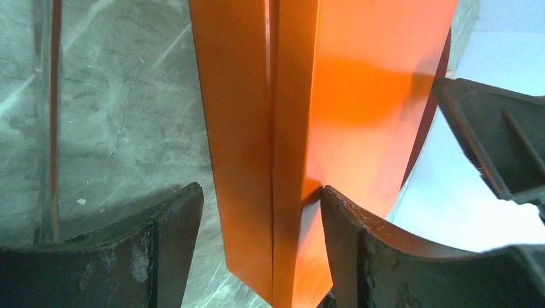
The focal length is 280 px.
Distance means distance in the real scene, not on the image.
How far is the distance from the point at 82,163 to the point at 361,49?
0.131 m

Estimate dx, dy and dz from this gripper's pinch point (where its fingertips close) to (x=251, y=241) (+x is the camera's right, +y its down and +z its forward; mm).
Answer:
(-7, 37, 28)

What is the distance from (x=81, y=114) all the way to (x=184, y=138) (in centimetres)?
5.1

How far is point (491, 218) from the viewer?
0.663 m

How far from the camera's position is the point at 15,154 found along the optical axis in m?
0.099

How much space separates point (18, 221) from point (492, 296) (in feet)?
0.478

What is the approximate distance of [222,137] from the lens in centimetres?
15.2

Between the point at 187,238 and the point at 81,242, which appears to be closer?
the point at 81,242

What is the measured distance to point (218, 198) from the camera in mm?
185

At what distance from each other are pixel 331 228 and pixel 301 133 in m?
0.043

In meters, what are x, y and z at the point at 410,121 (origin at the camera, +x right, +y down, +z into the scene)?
(0.121, -0.030, 0.239)

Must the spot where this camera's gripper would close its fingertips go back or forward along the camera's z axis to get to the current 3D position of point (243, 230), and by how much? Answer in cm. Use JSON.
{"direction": "forward", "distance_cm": 2.9}

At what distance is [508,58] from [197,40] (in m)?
0.899

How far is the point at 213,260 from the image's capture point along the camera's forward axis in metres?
0.206

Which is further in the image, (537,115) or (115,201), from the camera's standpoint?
(537,115)

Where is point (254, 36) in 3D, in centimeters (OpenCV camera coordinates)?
(-0.7, -4.6, 10.7)

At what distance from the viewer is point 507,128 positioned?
171mm

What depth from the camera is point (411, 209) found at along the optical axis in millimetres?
764

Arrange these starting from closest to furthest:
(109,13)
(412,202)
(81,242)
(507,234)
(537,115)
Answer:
(81,242) → (109,13) → (537,115) → (507,234) → (412,202)

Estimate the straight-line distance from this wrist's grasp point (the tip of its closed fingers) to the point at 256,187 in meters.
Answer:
0.002

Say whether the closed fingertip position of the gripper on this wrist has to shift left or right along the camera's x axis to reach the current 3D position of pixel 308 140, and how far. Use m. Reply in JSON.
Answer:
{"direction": "right", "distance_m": 0.021}

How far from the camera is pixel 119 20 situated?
111 mm

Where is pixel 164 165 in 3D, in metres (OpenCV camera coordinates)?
(-0.057, 0.005, 0.148)

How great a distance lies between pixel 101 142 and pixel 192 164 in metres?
0.051

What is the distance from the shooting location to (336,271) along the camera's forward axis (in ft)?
0.366

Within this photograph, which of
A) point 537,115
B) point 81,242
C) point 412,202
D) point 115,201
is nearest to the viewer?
point 81,242

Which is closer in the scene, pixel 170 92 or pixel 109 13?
pixel 109 13
